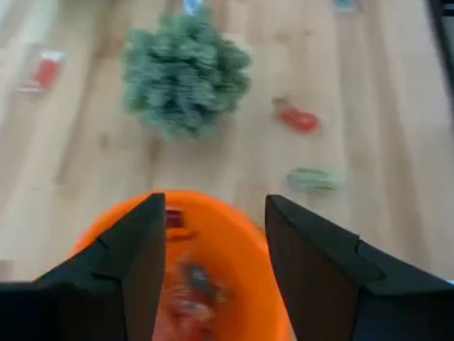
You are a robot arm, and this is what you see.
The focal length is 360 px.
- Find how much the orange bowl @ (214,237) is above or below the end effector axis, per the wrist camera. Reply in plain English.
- Roughly 12.6 cm down.
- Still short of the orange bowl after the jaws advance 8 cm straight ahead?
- yep
